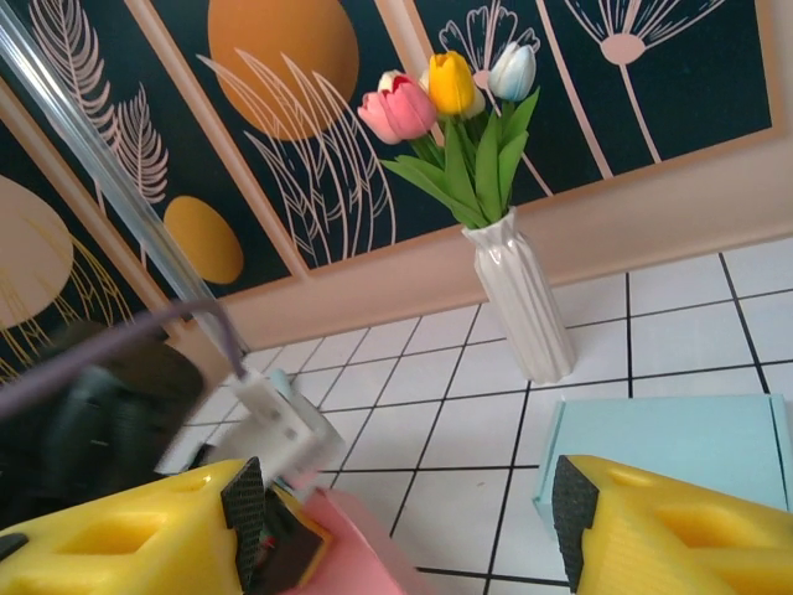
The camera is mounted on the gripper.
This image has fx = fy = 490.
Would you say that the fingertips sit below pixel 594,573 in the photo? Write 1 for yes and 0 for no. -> 0.
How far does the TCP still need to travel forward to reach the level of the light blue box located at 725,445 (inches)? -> 7 in or so.
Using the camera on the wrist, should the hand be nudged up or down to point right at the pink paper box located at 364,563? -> Down, in its own frame.
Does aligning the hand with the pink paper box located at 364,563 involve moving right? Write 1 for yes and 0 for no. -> 0
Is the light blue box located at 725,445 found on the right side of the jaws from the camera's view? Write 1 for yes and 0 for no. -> 1
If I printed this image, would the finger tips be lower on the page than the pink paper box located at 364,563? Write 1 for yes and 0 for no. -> 0.
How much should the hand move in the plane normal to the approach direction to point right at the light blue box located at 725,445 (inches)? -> The gripper should go 8 in right and 6 in down.
